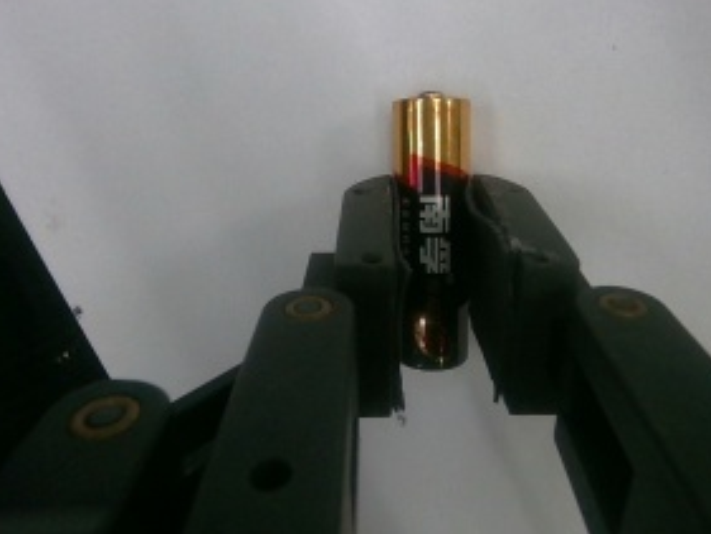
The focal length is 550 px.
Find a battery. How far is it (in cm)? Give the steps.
Pixel: (431, 115)
Edges: (431, 92), (431, 368)
Size in pixels = 368 - 92 = 276 px
Actual size ≈ 4.7 cm
Distance from the camera = focal length × actual size / size in pixels = 550 × 4.7 / 276 = 9.4 cm
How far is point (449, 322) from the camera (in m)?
0.095
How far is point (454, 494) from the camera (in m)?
0.118
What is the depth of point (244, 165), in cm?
11.2
